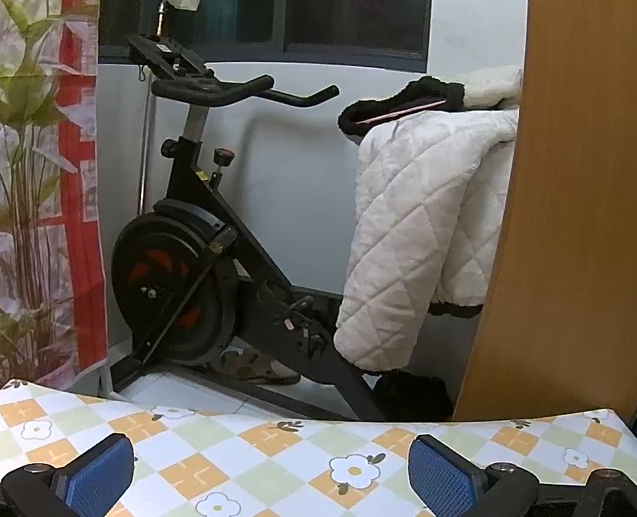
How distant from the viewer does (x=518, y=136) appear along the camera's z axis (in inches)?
24.76

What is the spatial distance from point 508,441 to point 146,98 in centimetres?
147.9

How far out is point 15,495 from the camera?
0.070 meters

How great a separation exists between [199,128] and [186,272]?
1.274ft

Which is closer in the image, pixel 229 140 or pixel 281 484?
pixel 281 484

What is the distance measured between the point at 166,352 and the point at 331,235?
2.017 feet

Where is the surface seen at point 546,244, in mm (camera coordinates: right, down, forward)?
(329, -29, 645)

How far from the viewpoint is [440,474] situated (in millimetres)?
114

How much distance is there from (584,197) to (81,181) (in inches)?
38.69

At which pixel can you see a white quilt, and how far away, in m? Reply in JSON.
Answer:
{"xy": [417, 239], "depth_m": 0.839}

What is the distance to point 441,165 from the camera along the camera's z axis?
0.821 metres

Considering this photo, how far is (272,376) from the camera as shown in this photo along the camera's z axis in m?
1.477

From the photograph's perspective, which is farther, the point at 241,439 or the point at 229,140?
the point at 229,140

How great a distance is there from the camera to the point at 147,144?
152.6cm

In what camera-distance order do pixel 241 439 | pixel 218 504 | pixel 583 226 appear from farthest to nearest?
1. pixel 583 226
2. pixel 241 439
3. pixel 218 504

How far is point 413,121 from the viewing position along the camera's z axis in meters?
0.913

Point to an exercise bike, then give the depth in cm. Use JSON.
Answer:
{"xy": [210, 252], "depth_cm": 122.1}

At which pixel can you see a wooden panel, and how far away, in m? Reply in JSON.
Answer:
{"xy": [604, 149], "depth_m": 0.578}

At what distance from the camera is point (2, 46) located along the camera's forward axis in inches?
28.19

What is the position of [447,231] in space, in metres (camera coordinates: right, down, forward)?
(0.226, -0.050, 0.834)
